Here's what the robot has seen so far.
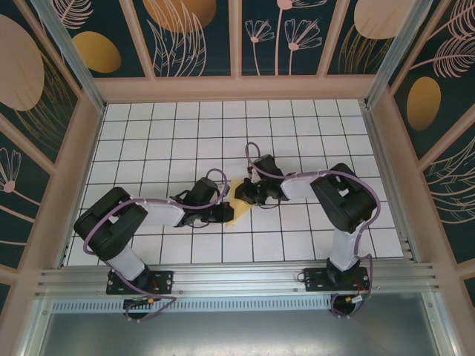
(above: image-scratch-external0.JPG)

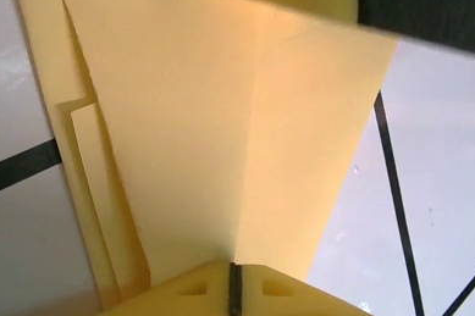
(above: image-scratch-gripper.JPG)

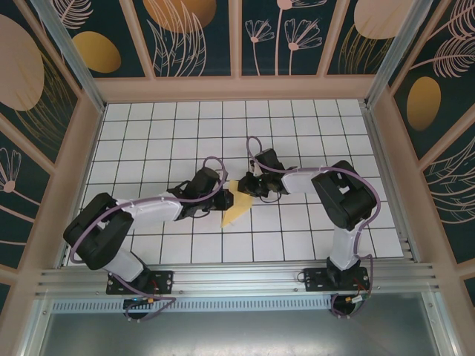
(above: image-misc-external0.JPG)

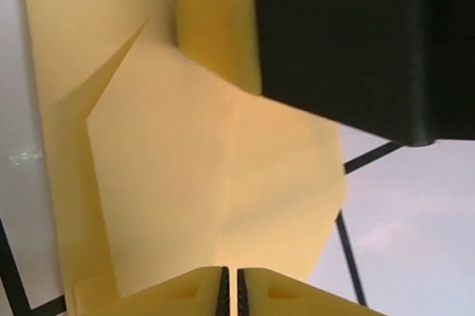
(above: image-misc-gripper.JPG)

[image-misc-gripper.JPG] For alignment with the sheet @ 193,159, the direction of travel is left.
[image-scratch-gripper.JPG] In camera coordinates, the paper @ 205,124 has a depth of 4 in.
